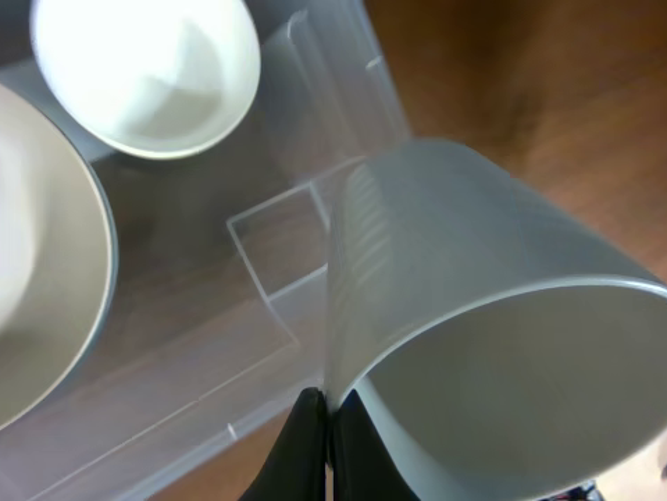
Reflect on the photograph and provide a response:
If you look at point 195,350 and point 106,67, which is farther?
point 195,350

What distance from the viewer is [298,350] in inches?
14.75

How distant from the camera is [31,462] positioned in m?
0.304

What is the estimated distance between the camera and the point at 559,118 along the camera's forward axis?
0.474 m

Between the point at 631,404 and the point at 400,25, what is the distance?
14.49 inches

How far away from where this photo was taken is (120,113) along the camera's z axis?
29.1cm

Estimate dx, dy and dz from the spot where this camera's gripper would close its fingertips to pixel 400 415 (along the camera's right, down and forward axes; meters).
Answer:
(0.021, 0.016, 0.042)

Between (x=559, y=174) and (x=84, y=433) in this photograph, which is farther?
(x=559, y=174)

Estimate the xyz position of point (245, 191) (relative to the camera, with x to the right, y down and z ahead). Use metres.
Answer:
(-0.068, -0.046, 0.351)

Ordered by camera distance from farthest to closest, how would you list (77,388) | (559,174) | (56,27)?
(559,174) > (77,388) > (56,27)

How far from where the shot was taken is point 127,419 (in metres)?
0.326

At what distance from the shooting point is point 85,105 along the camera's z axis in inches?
10.46

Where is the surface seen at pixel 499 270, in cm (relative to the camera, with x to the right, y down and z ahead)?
(2.9, 0.4, 7.9)

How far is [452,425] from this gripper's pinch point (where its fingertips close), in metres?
0.059

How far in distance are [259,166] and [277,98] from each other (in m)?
0.056

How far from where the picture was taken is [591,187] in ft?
1.634

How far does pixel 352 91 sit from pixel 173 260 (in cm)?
20.2

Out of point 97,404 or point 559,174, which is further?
point 559,174

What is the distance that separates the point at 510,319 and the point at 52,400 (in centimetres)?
30.9

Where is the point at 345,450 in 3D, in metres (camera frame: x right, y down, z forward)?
(0.002, 0.030, 0.067)

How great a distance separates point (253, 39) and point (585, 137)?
15.33 inches

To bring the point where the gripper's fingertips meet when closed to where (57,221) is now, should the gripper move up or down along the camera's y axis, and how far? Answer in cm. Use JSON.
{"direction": "up", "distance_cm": 5.1}

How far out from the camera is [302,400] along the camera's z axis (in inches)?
3.36

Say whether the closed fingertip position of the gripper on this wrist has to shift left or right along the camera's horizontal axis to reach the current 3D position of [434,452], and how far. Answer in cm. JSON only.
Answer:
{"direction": "right", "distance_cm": 3.0}

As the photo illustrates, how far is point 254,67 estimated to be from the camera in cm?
28.4

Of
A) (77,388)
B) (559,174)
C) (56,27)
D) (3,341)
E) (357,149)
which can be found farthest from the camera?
(559,174)

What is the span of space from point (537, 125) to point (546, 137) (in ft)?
0.057
